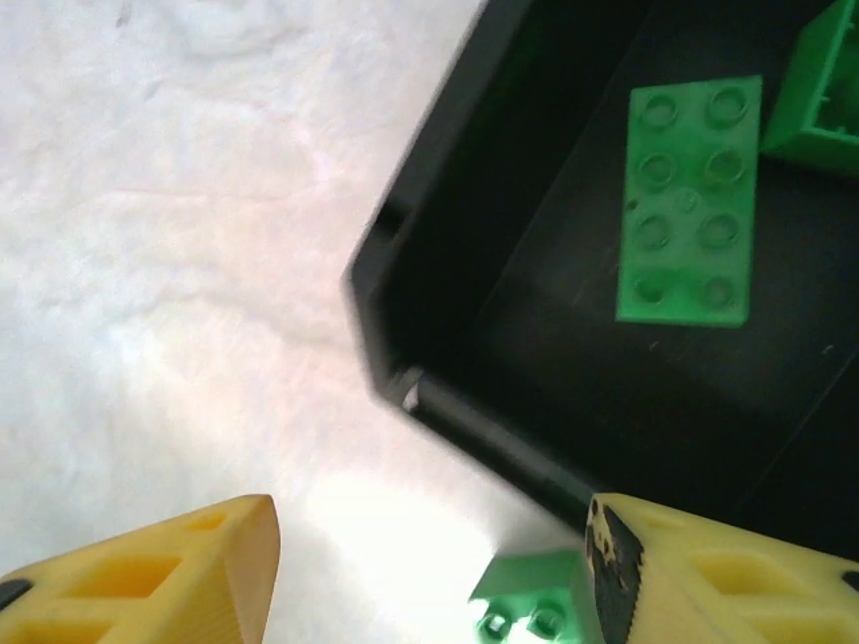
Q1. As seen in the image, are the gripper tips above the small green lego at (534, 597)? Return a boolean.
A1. true

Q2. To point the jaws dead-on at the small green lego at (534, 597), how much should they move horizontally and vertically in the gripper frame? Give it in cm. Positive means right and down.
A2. [3.1, 6.7]

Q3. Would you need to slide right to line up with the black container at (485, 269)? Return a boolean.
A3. true

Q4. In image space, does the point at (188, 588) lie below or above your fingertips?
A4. below

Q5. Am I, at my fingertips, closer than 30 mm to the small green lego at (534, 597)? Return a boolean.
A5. false

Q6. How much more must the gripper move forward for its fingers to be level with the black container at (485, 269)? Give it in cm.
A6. 9.4

